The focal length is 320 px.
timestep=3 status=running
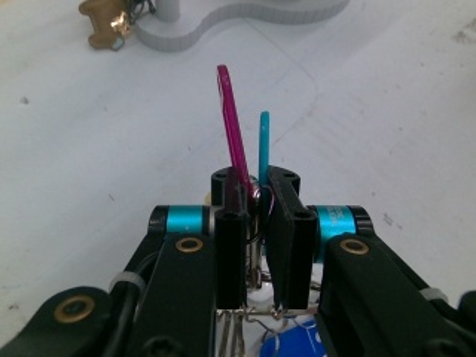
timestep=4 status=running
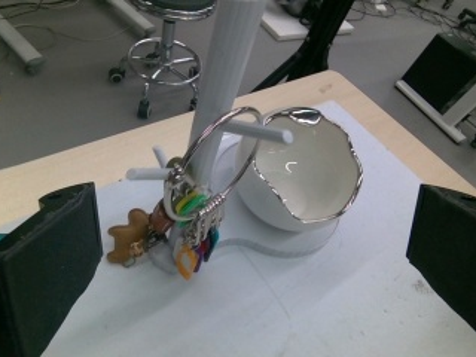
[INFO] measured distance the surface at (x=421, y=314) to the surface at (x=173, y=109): 1.213 m
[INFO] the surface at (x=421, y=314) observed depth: 0.367 m
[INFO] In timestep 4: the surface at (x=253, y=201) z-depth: 0.329 m
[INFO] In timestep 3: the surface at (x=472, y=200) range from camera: 0.263 m
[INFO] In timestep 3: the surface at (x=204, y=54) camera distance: 0.273 m
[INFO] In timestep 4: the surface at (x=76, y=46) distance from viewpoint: 1.458 m
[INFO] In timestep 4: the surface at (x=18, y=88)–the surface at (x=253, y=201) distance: 1.314 m
